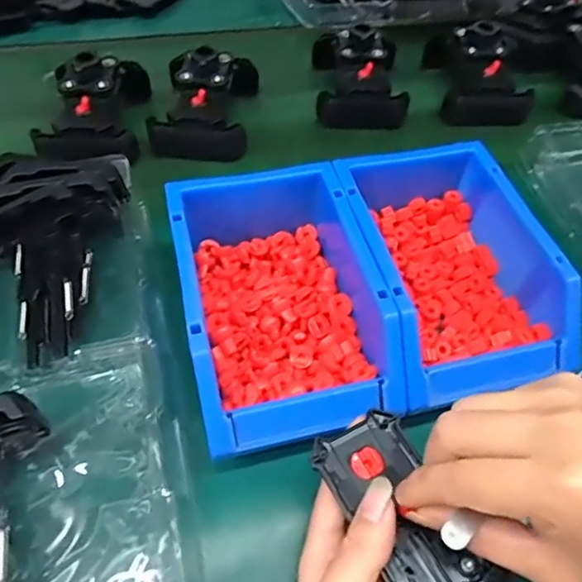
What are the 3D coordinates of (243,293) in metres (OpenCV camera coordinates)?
(-0.035, 0.002, 0.396)

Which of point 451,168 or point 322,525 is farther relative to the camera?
point 451,168

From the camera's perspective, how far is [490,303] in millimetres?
402

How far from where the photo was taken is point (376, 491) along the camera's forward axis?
25.5 centimetres

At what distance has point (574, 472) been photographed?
19.6 centimetres

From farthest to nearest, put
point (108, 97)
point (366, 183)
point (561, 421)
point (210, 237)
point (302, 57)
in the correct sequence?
point (302, 57), point (108, 97), point (366, 183), point (210, 237), point (561, 421)

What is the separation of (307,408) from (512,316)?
0.550 ft

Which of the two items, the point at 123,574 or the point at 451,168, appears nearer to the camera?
the point at 123,574

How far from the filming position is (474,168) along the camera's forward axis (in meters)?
0.417

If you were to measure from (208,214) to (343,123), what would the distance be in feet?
0.728

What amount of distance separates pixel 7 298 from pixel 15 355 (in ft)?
0.156

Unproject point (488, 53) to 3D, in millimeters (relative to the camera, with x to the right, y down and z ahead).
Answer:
(213, -255, 584)

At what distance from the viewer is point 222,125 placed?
0.508 m

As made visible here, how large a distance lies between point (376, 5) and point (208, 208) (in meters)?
0.434

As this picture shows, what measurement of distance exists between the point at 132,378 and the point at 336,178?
0.197 m

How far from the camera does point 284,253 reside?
412mm

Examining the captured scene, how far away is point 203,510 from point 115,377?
10.7cm

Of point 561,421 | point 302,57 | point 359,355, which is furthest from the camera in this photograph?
point 302,57

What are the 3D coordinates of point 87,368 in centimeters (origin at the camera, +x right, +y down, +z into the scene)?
(-13.7, 5.2, 36.6)

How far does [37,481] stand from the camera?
32.9cm

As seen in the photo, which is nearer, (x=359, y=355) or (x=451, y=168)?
(x=359, y=355)

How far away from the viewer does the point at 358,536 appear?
0.803ft

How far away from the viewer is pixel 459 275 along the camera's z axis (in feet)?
1.373
